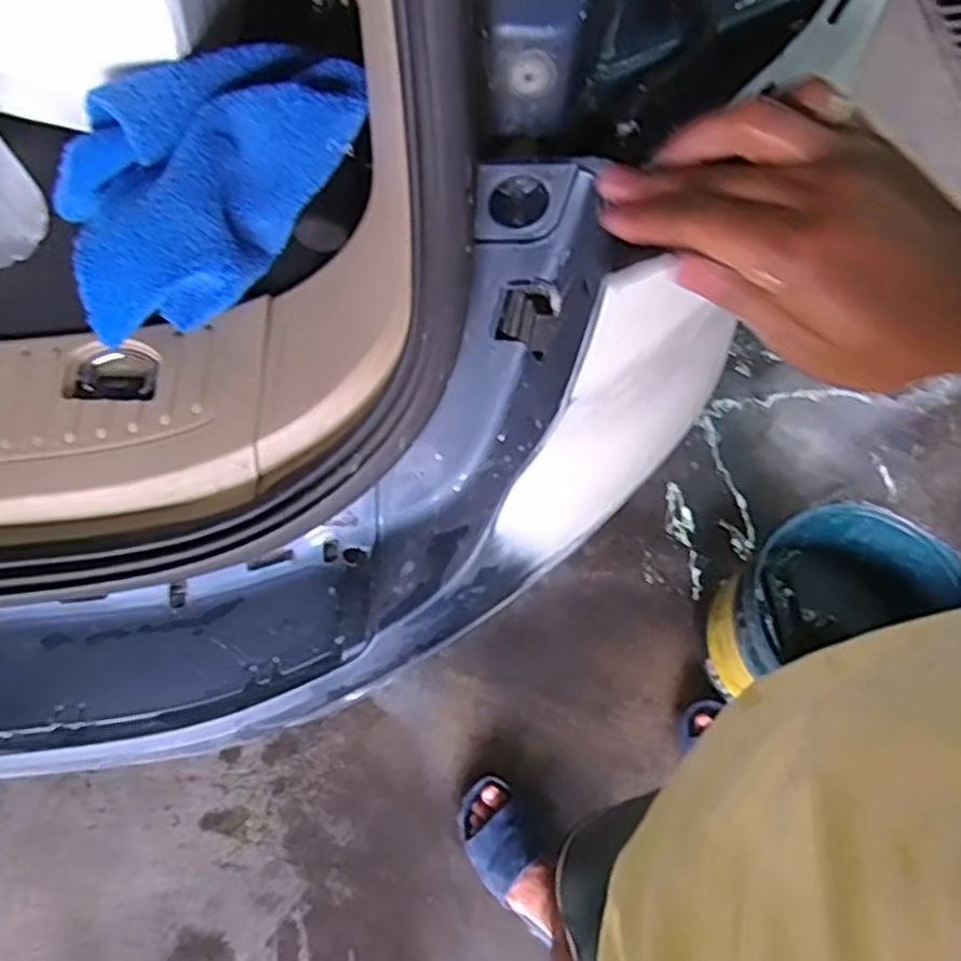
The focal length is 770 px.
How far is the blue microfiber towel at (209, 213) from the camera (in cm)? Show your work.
Edge pixels: (62, 151), (350, 151)
Physical span ≈ 19.0 cm
Span in the image = 350 - 62 = 288 px
Distance from the camera = focal length * physical span / span in the image = 770 * 19.0 / 288 = 50.8 cm
